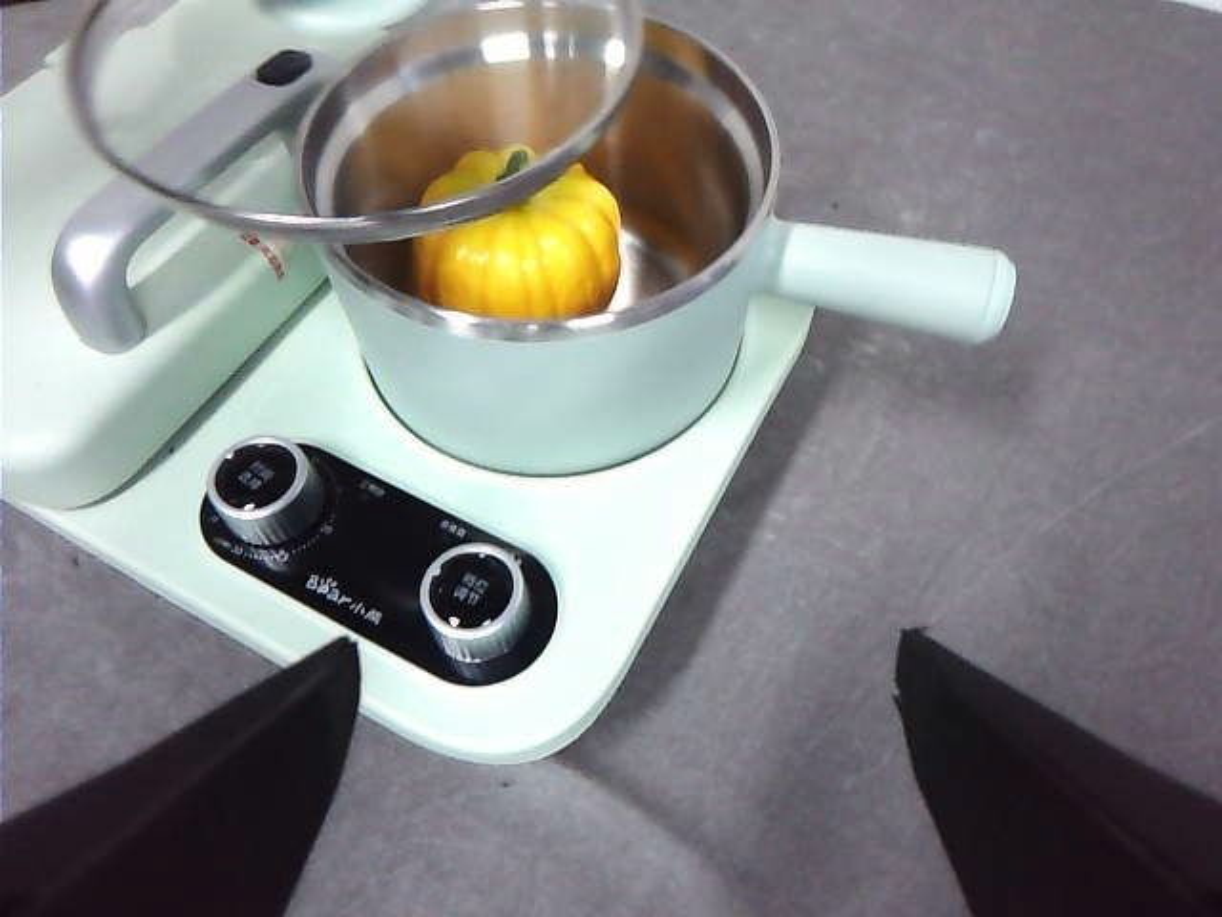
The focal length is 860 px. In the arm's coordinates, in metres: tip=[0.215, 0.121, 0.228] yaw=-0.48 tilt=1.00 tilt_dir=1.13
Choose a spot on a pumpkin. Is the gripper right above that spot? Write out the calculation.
Pumpkin: pixel (518, 241)
Going straight down, the gripper lands at: (652, 909)
Error right in the picture ≈ -0.045 m
Error up in the picture ≈ 0.197 m
Picture right, in the arm's axes = (cos(yaw), sin(yaw)) = (cos(-0.48), sin(-0.48)) = (0.887, -0.462)
Picture up, in the arm's axes = (-sin(yaw), cos(yaw)) = (0.462, 0.887)
Move = error right × picture right + error up × picture up = -0.045 × (0.887, -0.462) + 0.197 × (0.462, 0.887) = (0.051, 0.196) m
Goal = tip + move = (0.215, 0.121) + (0.051, 0.196) = (0.266, 0.317) m
Distance to move = √(0.051² + 0.196²) = 0.203 m
Lined up (within 0.02 m)? 0.203 ≥ 0.02, so no
